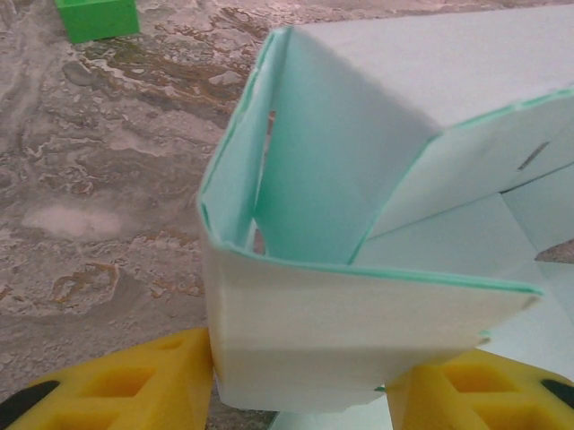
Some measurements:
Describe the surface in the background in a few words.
Grey-brown marbled stone-like surface
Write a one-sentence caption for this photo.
A yellow gripper reaches around an open, pale folded box above a marbled surface.
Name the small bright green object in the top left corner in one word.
Block
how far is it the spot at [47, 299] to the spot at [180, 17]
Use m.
0.151
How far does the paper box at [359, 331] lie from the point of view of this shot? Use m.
0.061
